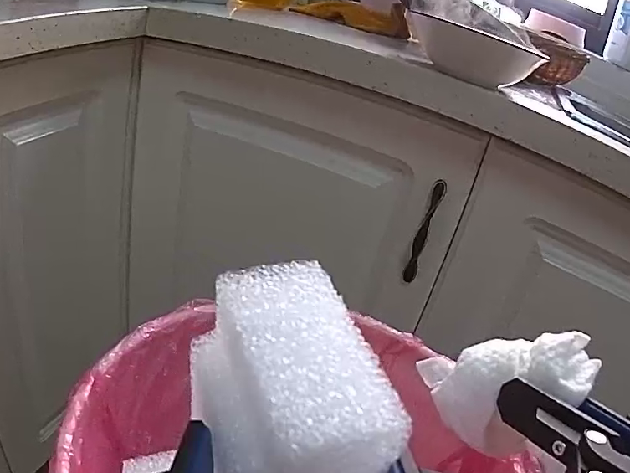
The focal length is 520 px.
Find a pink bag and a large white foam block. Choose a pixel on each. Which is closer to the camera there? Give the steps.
Pink bag: at (130, 406), depth ≈ 28.2 cm
Large white foam block: at (302, 409), depth ≈ 10.2 cm
Compare the depths: 10.2 < 28.2
Closer: large white foam block
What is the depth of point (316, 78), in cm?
51.4
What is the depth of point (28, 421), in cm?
70.8
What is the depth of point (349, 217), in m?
0.59
